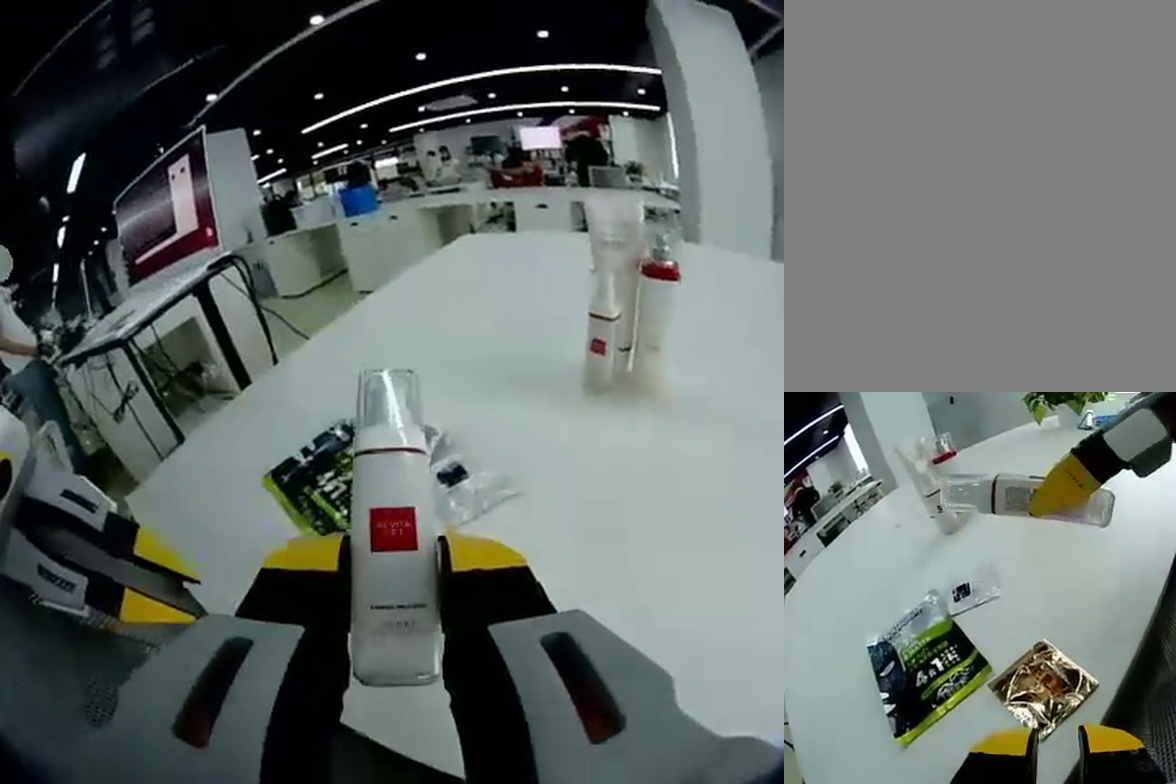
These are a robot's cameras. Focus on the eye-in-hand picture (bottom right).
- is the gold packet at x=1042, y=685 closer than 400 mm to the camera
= Yep
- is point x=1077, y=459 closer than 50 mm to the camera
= Nope
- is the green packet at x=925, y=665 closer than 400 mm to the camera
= Yep
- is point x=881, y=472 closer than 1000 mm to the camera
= Nope
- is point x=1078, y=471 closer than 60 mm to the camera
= Nope
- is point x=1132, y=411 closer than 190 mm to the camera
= Yep
